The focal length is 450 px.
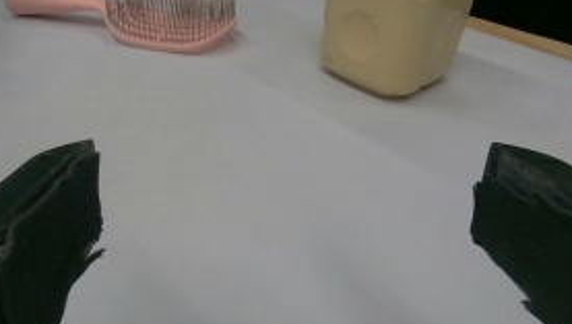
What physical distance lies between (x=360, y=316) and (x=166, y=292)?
0.262 feet

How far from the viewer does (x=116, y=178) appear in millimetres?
239

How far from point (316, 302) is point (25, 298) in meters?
0.14

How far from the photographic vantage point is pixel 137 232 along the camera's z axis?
0.21 metres

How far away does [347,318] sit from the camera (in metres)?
0.19

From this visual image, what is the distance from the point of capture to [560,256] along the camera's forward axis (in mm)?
75

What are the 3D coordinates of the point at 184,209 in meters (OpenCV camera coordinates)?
(-0.052, 0.024, 0.225)

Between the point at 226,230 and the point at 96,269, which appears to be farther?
the point at 226,230

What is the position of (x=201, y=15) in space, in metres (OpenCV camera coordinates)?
(-0.074, -0.128, 0.381)

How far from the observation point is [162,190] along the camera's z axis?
0.23 meters

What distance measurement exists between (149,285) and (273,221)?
0.219ft

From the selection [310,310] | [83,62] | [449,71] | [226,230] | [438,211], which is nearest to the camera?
[310,310]

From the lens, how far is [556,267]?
76 mm

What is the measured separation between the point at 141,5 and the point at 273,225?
0.27 m

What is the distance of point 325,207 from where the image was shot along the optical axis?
235 millimetres

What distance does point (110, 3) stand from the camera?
0.38 metres

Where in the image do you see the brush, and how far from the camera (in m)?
(141,15), 0.380 m

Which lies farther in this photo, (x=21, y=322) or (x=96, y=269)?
(x=96, y=269)
